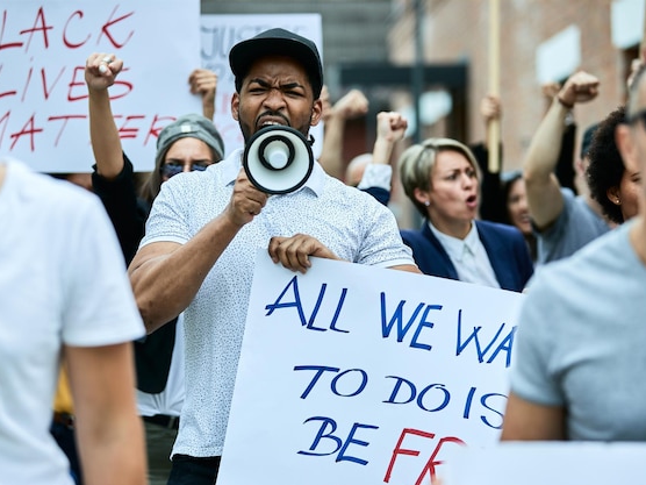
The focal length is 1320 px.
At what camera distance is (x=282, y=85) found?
3.58 meters

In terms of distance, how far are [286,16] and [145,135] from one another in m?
1.35

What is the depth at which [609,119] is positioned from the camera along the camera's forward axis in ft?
13.0

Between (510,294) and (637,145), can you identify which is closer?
(637,145)

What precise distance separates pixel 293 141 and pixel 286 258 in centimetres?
31

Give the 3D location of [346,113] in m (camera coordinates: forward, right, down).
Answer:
(6.51, 0.12, -0.64)

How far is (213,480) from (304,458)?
0.26 meters

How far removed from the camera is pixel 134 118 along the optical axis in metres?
5.65

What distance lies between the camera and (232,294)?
3441 millimetres

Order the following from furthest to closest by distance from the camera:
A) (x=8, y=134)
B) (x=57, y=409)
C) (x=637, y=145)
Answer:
(x=8, y=134) > (x=57, y=409) > (x=637, y=145)

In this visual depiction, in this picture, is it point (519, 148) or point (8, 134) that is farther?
point (519, 148)

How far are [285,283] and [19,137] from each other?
2.35 meters

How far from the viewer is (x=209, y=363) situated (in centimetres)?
337

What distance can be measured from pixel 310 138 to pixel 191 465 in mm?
1094

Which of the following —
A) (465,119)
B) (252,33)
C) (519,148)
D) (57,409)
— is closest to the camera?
(57,409)

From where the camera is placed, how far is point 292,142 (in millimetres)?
3281

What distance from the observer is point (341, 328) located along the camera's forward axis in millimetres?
3518

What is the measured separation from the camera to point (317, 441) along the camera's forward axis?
3.48 metres

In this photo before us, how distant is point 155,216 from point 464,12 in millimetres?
19309

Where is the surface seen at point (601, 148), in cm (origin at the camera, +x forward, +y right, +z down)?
(385, 81, -28)

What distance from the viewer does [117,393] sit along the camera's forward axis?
2.35 metres

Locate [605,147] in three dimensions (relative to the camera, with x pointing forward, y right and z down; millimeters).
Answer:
(3832, 824, -277)

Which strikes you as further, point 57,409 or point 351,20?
point 351,20
